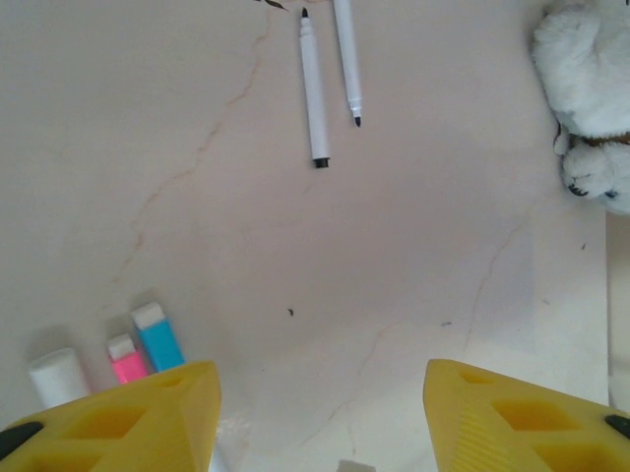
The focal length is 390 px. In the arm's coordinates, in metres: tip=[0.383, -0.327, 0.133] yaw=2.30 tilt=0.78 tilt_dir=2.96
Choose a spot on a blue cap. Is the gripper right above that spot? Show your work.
Blue cap: pixel (157, 339)
Going straight down, the gripper lands at: (177, 311)
Error right in the image: about -0.011 m
Error up in the image: about -0.010 m
Image right, in the arm's axes = (cos(yaw), sin(yaw)) = (cos(2.30), sin(2.30)) = (-0.666, 0.746)
Image up, in the arm's axes = (-sin(yaw), cos(yaw)) = (-0.746, -0.666)
Move = error right * image right + error up * image up = -0.011 * (-0.666, 0.746) + (-0.010) * (-0.746, -0.666) = (0.015, -0.002) m
Target = tip + move = (0.383, -0.327) + (0.015, -0.002) = (0.398, -0.329) m
Distance to move = sqrt(0.015^2 + (-0.002)^2) = 0.015 m
Lined up (within 0.02 m)? 0.015 < 0.02, so yes
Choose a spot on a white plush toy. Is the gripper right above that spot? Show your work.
White plush toy: pixel (591, 88)
Going straight down, the gripper lands at: (177, 311)
Error right in the image: about 0.362 m
Error up in the image: about 0.165 m
Image right, in the arm's axes = (cos(yaw), sin(yaw)) = (cos(2.30), sin(2.30)) = (-0.666, 0.746)
Image up, in the arm's axes = (-sin(yaw), cos(yaw)) = (-0.746, -0.666)
Move = error right * image right + error up * image up = 0.362 * (-0.666, 0.746) + 0.165 * (-0.746, -0.666) = (-0.364, 0.160) m
Target = tip + move = (0.383, -0.327) + (-0.364, 0.160) = (0.019, -0.167) m
Distance to move = sqrt((-0.364)^2 + 0.160^2) = 0.398 m
Lined up (within 0.02 m)? 0.398 >= 0.02, so no
